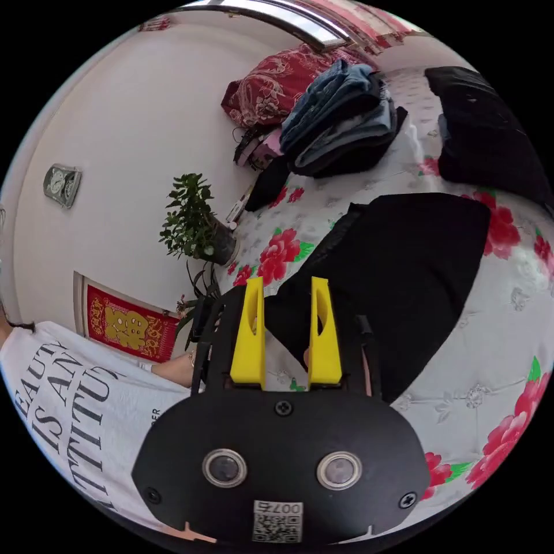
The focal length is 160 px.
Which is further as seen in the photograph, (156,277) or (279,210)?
(156,277)

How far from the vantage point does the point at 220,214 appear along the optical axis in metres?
1.272

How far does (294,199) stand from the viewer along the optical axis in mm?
674

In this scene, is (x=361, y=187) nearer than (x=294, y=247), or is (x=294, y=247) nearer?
(x=361, y=187)

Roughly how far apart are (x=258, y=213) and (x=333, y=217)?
2.058ft

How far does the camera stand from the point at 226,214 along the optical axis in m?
1.300

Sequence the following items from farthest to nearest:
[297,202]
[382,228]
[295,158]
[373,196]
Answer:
[297,202] > [295,158] > [373,196] > [382,228]

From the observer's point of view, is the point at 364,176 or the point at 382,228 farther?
the point at 364,176

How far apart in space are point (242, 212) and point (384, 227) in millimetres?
1233

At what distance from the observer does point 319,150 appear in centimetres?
39.9

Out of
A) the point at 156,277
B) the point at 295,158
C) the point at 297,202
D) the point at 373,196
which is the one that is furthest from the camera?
the point at 156,277

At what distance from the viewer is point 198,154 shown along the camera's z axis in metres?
0.968

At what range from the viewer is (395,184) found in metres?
0.312

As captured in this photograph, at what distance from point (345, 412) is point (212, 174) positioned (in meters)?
1.509

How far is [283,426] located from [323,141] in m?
0.574

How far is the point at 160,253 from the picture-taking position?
3.692ft

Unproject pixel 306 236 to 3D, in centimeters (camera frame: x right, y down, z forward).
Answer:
(9.4, -15.0, 51.8)

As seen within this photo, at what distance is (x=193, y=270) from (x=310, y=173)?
1194mm

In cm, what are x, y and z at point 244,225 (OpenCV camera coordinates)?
(-23.8, -40.1, 109.3)

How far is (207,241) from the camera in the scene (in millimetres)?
777

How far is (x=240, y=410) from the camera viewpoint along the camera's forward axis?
1.70 inches

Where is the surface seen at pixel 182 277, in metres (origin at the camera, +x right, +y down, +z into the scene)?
(-0.864, -0.040, 1.298)

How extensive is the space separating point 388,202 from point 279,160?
32.20 inches
